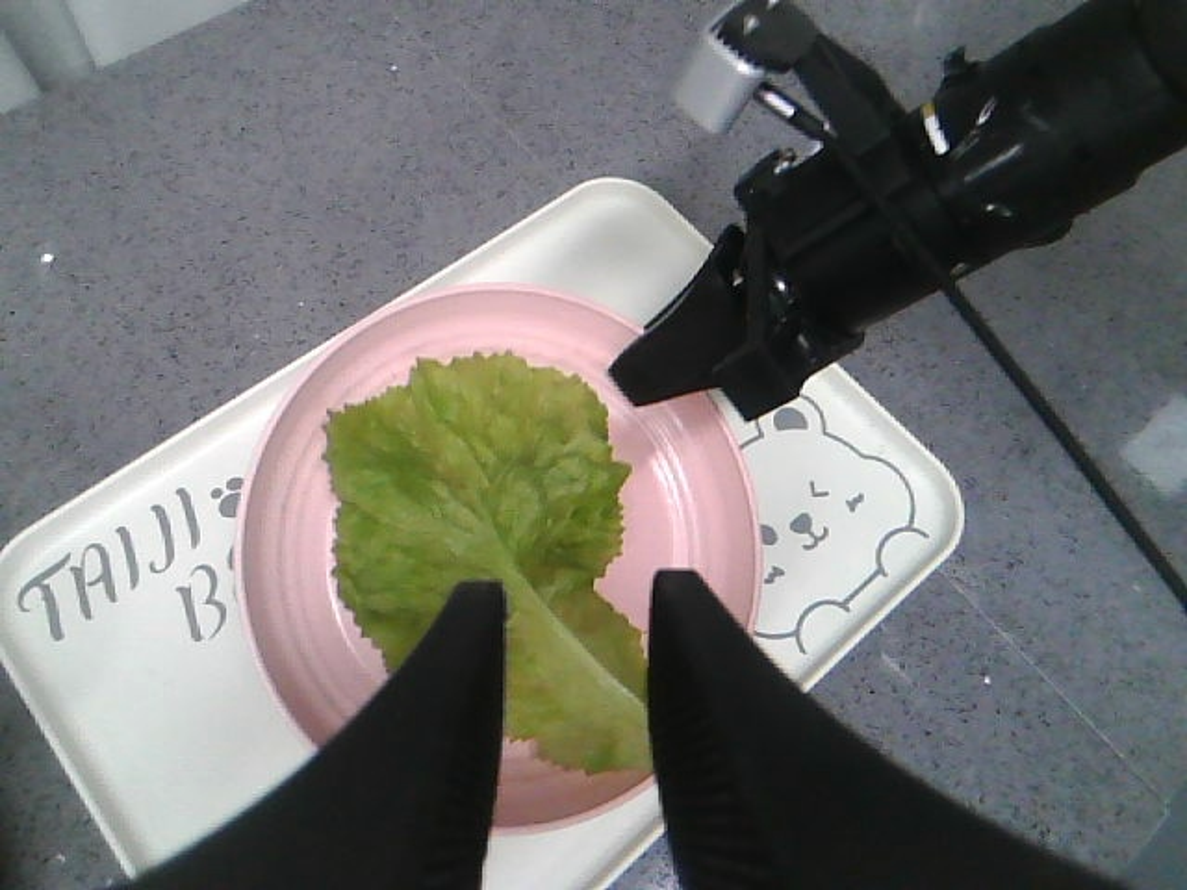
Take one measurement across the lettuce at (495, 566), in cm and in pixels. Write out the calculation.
True size ≈ 10.2 cm
Edge pixels: (338, 580), (612, 557)
Apparent size = sqrt((612 - 338)^2 + (580 - 557)^2) = 275 px
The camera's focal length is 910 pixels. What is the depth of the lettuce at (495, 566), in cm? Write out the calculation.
Depth = focal length * true size / apparent size = 910 * 10.2 / 275 = 33.8 cm
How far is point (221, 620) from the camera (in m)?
0.382
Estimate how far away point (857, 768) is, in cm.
7.4
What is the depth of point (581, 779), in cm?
33.0
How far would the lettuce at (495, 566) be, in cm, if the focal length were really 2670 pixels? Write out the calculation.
Depth = focal length * true size / apparent size = 2670 * 10.2 / 275 = 99.0 cm
